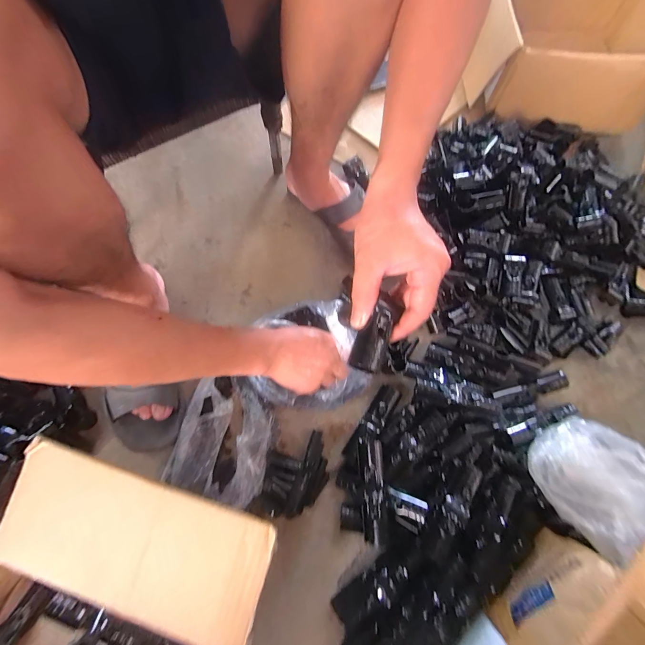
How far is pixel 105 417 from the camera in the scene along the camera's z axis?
48.9cm

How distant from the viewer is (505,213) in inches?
23.06

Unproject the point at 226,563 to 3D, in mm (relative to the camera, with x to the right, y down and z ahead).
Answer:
(-100, 252, 329)

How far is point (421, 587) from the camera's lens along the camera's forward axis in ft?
1.33

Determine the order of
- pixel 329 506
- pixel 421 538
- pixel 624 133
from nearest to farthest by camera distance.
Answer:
1. pixel 421 538
2. pixel 329 506
3. pixel 624 133

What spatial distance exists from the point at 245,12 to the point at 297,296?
1.238 feet

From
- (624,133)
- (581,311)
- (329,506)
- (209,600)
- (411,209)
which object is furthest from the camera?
(624,133)

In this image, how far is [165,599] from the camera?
330 mm

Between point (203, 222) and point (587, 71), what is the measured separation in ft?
3.43

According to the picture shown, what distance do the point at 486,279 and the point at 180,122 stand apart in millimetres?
546

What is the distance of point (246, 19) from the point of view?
1.013 ft

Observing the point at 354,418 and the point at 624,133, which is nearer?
the point at 354,418

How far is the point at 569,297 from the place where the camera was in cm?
56.8

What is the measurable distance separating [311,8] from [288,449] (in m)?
0.53

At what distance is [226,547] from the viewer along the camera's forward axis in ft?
1.09

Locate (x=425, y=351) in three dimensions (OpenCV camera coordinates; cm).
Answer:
(17.7, 5.0, 54.1)

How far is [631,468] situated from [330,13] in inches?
23.47

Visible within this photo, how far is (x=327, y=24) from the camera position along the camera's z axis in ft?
0.91

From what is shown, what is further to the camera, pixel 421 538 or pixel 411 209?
pixel 421 538

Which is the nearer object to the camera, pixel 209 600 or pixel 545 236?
pixel 209 600

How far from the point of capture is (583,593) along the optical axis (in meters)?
0.34

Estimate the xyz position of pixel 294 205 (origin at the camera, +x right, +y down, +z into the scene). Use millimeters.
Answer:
(-57, -235, 633)

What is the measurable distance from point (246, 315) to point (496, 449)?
17.95 inches
